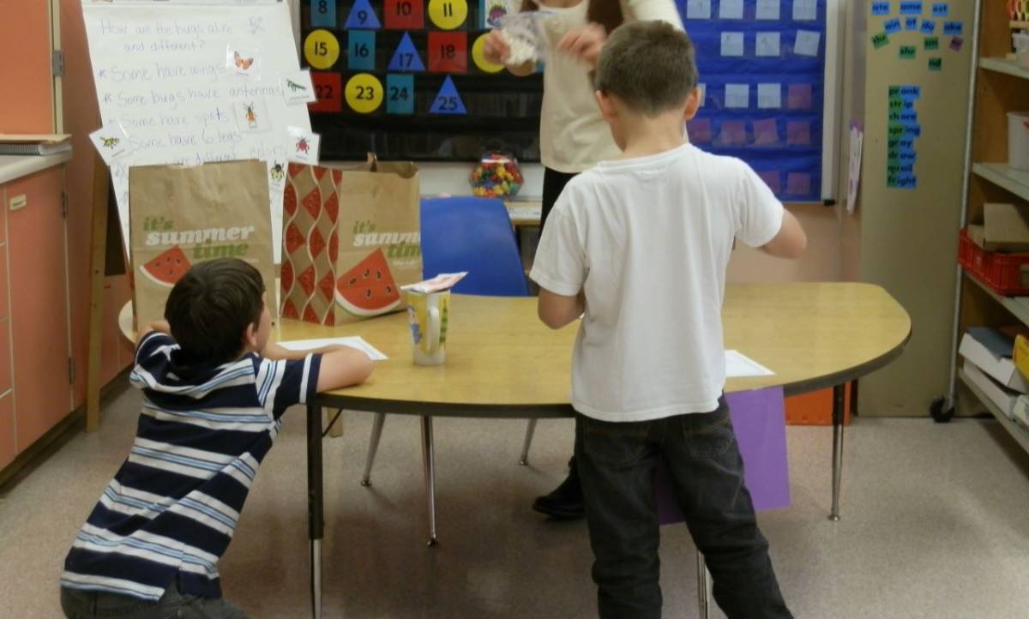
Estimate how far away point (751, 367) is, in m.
2.27
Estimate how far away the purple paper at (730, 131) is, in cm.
432.8
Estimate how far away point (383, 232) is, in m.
2.54
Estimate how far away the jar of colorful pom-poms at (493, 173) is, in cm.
440.2
